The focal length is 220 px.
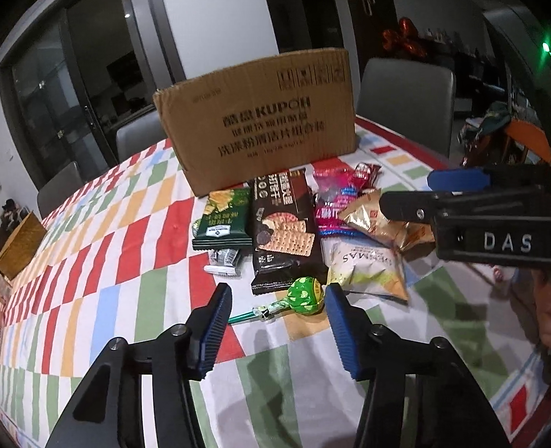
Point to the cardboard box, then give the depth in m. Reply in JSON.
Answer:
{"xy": [259, 119], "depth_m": 0.232}

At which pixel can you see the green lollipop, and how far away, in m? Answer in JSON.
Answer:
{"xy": [305, 301], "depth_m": 0.131}

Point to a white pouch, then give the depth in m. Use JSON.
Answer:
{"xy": [366, 271], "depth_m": 0.129}

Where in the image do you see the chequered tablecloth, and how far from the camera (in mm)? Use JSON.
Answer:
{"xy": [110, 246], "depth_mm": 258}

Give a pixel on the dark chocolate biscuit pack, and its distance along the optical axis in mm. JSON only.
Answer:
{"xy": [284, 235], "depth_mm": 176}

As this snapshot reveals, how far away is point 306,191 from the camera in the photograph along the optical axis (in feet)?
0.655

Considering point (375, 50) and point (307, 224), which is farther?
point (375, 50)

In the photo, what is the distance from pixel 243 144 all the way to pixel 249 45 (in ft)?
4.166

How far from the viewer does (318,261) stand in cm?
15.9

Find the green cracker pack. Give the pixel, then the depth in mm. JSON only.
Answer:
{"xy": [224, 220], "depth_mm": 191}

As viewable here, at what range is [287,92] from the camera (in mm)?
217

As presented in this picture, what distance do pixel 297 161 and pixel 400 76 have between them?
61.1 centimetres

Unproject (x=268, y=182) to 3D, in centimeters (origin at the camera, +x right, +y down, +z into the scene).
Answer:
(-0.7, -4.0, 21.2)

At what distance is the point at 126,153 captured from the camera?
666 mm

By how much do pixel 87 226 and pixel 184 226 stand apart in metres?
0.285

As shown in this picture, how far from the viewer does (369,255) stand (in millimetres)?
134

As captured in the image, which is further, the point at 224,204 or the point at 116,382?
the point at 224,204

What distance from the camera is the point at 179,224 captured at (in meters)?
0.253

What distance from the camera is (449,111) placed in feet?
1.403

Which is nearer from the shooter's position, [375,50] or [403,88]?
[403,88]

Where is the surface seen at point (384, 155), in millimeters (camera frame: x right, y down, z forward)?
(153, -98, 277)

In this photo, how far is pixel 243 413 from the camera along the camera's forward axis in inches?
3.90

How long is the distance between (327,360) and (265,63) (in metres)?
0.266
